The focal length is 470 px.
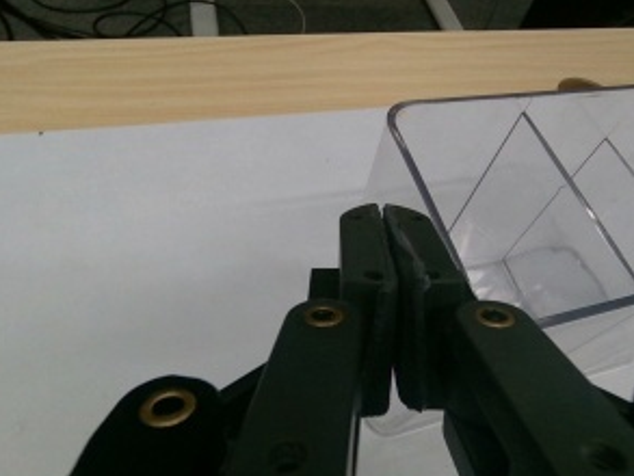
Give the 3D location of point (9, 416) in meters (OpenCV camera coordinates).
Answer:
(-0.101, 0.059, 0.161)

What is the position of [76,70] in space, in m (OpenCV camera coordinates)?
(-0.140, -0.098, 0.284)

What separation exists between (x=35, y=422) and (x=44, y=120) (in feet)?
0.56

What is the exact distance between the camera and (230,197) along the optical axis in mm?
220

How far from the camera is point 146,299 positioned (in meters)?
0.19

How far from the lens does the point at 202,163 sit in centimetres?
22.9

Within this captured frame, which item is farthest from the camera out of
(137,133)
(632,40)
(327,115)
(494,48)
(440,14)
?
(440,14)

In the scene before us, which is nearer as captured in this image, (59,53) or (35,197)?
(35,197)

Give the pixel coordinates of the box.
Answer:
[585,200]

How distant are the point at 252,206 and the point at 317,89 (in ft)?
0.39

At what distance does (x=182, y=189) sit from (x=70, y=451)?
0.11m

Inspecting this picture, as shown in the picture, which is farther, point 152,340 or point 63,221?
point 63,221

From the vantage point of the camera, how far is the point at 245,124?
24.6 cm

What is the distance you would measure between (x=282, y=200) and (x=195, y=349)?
0.259ft

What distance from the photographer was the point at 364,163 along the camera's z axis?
0.24 m

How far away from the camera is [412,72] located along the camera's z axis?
1.049 feet

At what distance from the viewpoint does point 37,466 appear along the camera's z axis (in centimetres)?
15.3

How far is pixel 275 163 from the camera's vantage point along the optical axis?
9.23 inches
